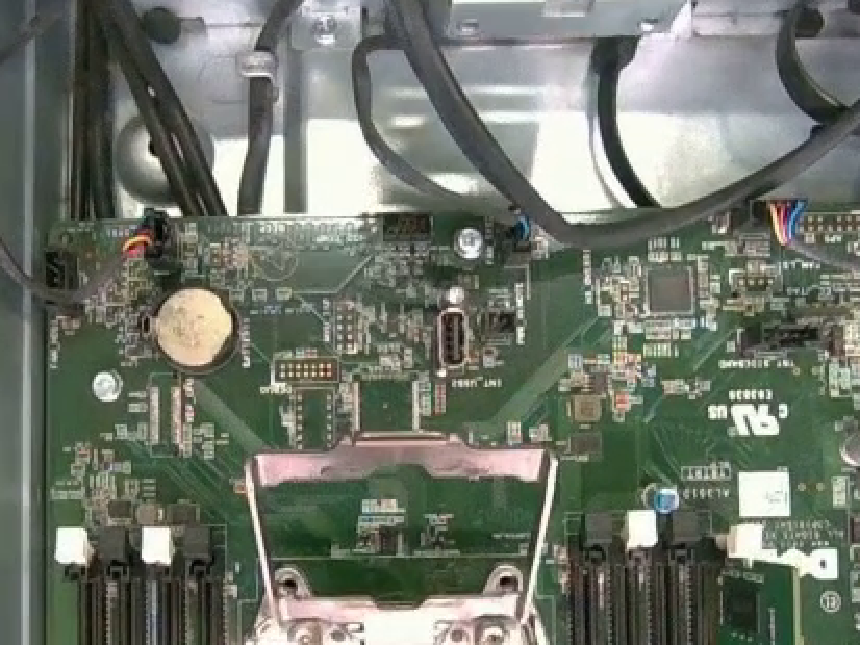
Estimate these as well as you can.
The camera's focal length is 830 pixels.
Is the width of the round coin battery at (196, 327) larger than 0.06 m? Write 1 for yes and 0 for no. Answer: 0
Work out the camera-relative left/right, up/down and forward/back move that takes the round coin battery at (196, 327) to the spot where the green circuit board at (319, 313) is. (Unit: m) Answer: Right: 0.031 m / up: 0.004 m / forward: 0.006 m.
